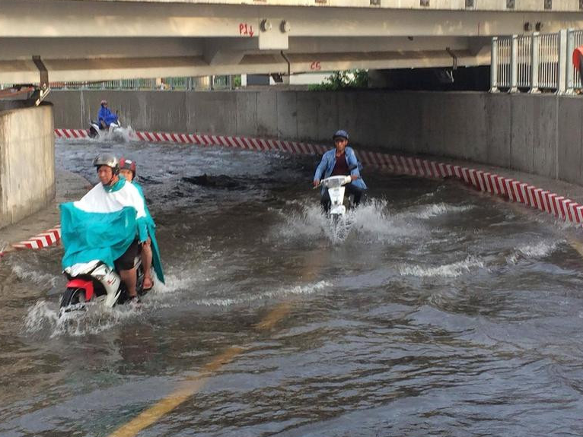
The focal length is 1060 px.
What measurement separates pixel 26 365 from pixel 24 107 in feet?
34.4

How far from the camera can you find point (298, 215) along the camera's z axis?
1896 centimetres

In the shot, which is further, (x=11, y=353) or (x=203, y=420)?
(x=11, y=353)

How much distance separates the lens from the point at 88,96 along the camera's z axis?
44418mm

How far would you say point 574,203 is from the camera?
1686 cm

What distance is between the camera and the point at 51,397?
24.6ft

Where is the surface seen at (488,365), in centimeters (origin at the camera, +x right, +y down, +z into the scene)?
(151, 113, 825)

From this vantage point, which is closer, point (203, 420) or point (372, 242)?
point (203, 420)

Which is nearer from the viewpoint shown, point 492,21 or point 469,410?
point 469,410

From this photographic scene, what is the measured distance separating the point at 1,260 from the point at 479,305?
19.9ft

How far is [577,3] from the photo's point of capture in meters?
27.6

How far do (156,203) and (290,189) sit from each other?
11.8ft

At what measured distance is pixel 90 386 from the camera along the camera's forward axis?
25.4 feet

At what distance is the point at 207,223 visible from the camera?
60.0 feet

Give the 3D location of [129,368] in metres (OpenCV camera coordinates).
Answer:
(-1.26, 1.17, 8.26)

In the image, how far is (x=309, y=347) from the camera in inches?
348

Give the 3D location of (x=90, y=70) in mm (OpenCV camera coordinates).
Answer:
(-3765, -2786, 19782)

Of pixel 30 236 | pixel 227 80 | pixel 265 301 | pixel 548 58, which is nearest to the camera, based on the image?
pixel 265 301

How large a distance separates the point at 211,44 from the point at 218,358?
14060 mm

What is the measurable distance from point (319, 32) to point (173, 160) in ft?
36.0

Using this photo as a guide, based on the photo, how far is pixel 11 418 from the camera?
7.04 m

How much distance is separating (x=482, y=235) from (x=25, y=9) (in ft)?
26.8

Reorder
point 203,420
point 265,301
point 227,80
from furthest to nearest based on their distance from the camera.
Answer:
point 227,80
point 265,301
point 203,420
